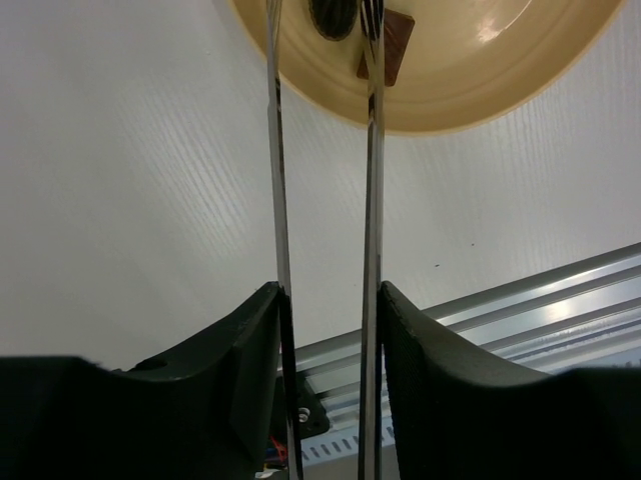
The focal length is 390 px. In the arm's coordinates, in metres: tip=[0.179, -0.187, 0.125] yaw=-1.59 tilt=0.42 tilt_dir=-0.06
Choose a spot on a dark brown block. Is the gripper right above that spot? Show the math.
Dark brown block: pixel (399, 25)
Where the gripper would land: (327, 192)
Offset right in the image ≈ 0.037 m
Offset up in the image ≈ 0.094 m
Image right, in the arm's axes = (cos(yaw), sin(yaw)) = (cos(-1.59), sin(-1.59)) = (-0.019, -1.000)
Image up, in the arm's axes = (-sin(yaw), cos(yaw)) = (1.000, -0.019)
Move = offset right · image right + offset up · image up = 0.037 · (-0.019, -1.000) + 0.094 · (1.000, -0.019) = (0.093, -0.039) m
Goal = tip + move = (0.179, -0.187) + (0.093, -0.039) = (0.272, -0.226) m
Length of the move = √(0.093² + (-0.039)²) = 0.101 m
Lined up (within 0.02 m)? 0.101 ≥ 0.02, so no
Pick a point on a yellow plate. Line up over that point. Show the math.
Yellow plate: pixel (479, 55)
Where the gripper would land: (327, 192)
Offset right in the image ≈ 0.082 m
Offset up in the image ≈ 0.080 m
Image right, in the arm's axes = (cos(yaw), sin(yaw)) = (cos(-1.59), sin(-1.59)) = (-0.019, -1.000)
Image up, in the arm's axes = (-sin(yaw), cos(yaw)) = (1.000, -0.019)
Move = offset right · image right + offset up · image up = 0.082 · (-0.019, -1.000) + 0.080 · (1.000, -0.019) = (0.078, -0.084) m
Goal = tip + move = (0.179, -0.187) + (0.078, -0.084) = (0.257, -0.271) m
Length of the move = √(0.078² + (-0.084)²) = 0.115 m
Already lined up (within 0.02 m)? 0.115 ≥ 0.02, so no
